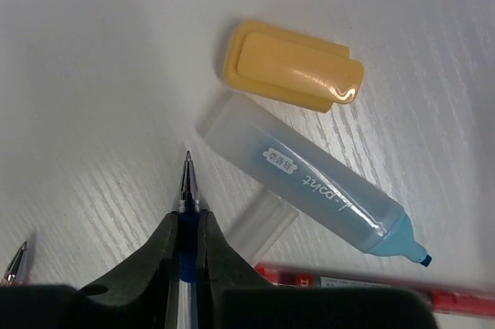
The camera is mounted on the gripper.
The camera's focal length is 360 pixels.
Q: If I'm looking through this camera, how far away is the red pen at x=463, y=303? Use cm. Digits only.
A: 14.9
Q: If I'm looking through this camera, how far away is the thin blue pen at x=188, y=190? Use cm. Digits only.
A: 14.4
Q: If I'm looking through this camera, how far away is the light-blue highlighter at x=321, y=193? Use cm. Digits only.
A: 13.3
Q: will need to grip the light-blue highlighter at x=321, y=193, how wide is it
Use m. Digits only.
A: 0.023
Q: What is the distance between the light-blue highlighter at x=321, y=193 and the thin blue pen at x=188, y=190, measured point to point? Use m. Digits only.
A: 0.050
